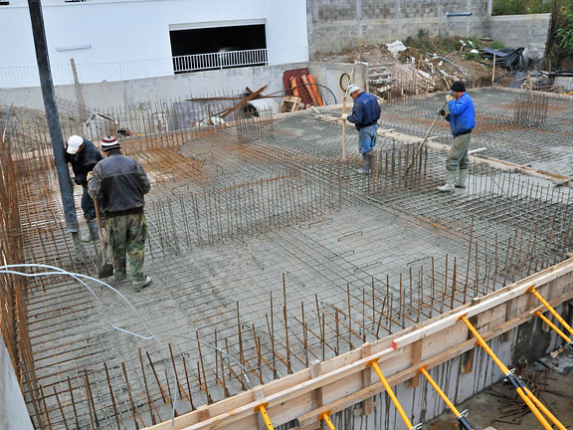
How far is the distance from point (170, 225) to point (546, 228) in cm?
432

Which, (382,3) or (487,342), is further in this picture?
(382,3)

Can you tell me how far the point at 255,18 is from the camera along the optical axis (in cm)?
1794

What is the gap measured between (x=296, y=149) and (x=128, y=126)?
22.4 ft

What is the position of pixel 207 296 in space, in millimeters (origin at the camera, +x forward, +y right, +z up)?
(4653, -719, -738)

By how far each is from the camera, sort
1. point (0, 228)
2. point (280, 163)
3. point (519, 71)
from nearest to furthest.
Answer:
point (0, 228), point (280, 163), point (519, 71)

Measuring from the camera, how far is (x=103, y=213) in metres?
4.63

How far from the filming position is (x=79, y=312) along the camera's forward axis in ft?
14.7

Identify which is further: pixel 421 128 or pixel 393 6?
pixel 393 6

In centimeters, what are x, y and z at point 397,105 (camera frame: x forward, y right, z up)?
(1335, 292, 289)

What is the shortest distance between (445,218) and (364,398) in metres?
2.97

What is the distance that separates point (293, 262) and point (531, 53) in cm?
1698

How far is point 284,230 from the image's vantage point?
596cm

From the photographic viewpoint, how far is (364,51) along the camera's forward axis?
19221mm

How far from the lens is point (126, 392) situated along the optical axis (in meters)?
3.53

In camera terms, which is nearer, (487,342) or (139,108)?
(487,342)

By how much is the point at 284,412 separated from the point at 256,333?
77 cm

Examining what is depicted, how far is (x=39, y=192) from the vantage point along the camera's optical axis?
24.6 ft

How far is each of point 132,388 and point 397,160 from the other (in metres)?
5.85

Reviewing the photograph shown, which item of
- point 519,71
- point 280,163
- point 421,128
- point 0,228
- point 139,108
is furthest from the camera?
point 519,71

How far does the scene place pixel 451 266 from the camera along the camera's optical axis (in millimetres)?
4983

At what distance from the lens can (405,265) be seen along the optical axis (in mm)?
5037

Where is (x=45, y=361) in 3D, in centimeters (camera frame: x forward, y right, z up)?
(385, -181, -110)
